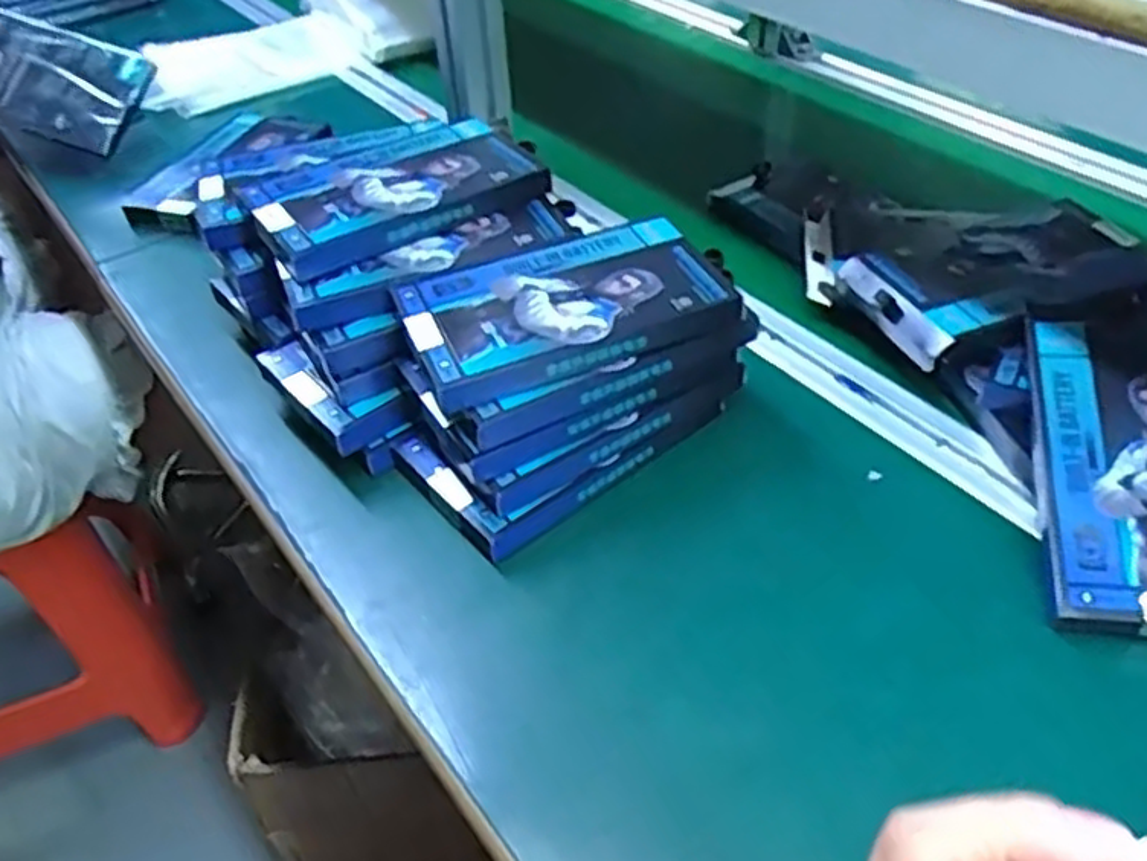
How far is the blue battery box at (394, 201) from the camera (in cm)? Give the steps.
Edges: (262, 239), (519, 147)
True size ≈ 16.2 cm
Size in the image = √((519 - 262)² + (239 - 147)²) = 273 px
Focal length ≈ 940 px
Distance from the camera = focal length × true size / size in the image = 940 × 16.2 / 273 = 55.8 cm
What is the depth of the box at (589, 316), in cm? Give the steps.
Edges: (419, 359), (715, 267)
True size ≈ 16.3 cm
Size in the image = √((715 - 419)² + (359 - 267)²) = 310 px
Distance from the camera = focal length × true size / size in the image = 940 × 16.3 / 310 = 49.4 cm
